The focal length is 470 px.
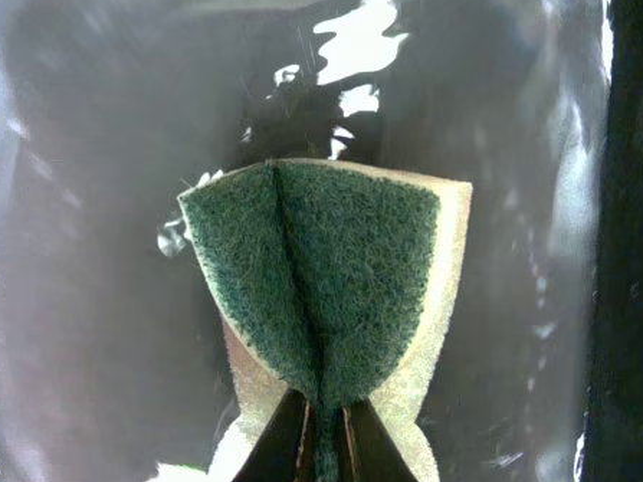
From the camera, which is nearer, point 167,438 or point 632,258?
point 632,258

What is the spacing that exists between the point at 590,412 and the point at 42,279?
0.514ft

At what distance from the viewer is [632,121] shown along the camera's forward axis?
11.1 centimetres

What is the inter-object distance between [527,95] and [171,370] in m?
0.12

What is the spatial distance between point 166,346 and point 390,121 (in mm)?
86

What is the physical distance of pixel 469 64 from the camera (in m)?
0.12

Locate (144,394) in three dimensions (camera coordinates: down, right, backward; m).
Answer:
(0.044, -0.050, -0.132)

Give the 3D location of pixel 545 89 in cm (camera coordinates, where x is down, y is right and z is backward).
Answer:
(-3.9, 5.7, -11.8)

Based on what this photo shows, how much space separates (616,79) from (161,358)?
14.0cm

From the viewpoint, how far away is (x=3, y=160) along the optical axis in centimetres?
11.9

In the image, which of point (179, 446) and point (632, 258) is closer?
point (632, 258)

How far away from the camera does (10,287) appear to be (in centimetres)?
12.5

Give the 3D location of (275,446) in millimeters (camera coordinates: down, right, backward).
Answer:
(29, -7, -67)

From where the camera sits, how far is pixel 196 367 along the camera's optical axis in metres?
0.13

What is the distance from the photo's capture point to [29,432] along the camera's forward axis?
0.13m

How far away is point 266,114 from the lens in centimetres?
11.8

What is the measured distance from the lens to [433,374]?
0.13 metres

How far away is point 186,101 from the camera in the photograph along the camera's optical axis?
117 mm

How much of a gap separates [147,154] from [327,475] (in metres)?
0.09

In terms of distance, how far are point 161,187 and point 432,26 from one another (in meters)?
0.08
